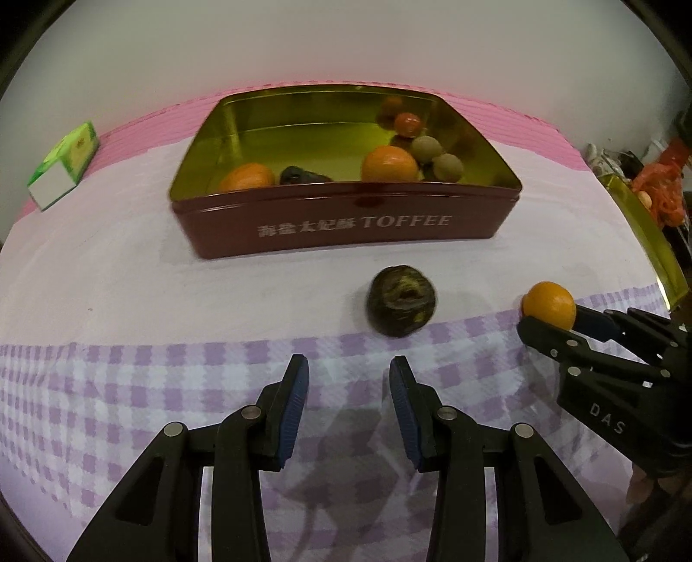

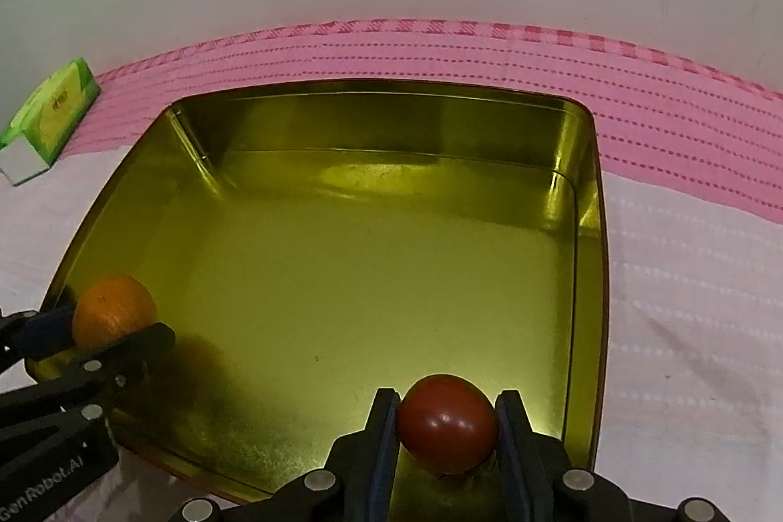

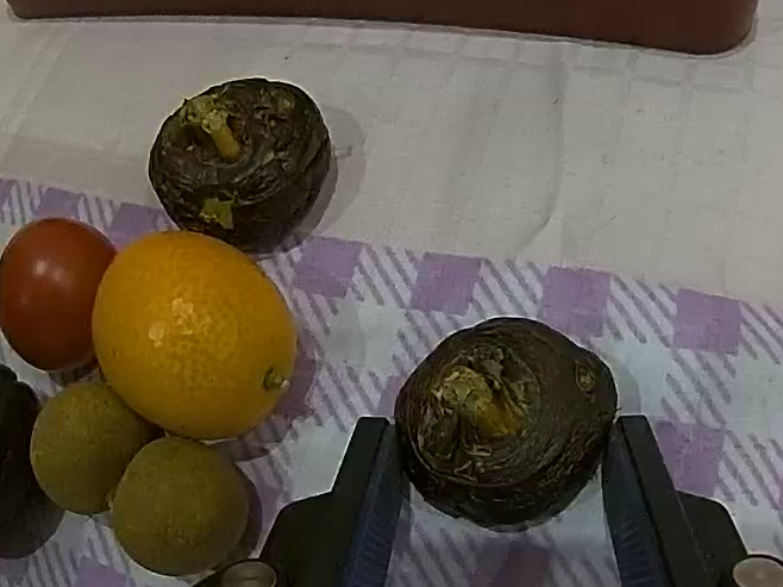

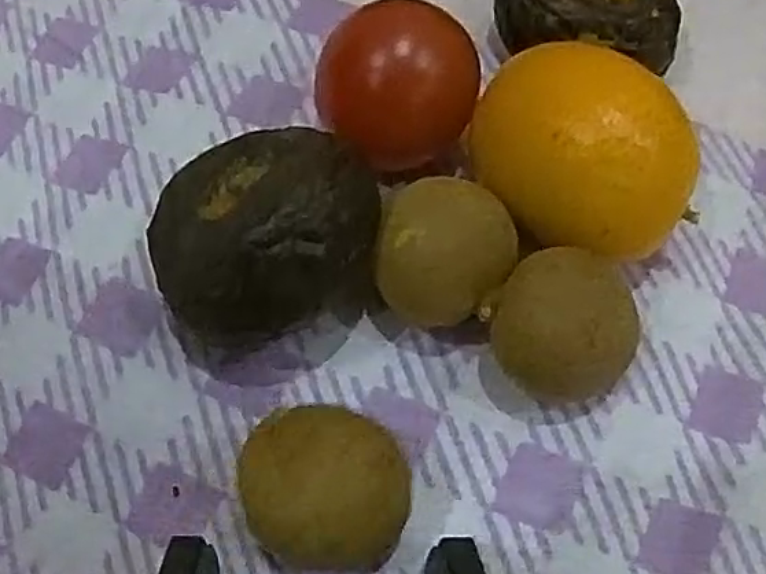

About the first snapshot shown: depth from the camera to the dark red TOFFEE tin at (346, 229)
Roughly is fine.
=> About 159 millimeters from the camera.
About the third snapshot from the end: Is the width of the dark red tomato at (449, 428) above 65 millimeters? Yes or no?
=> No.
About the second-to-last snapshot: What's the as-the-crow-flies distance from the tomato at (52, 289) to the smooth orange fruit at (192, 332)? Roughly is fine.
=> The distance is about 38 millimeters.
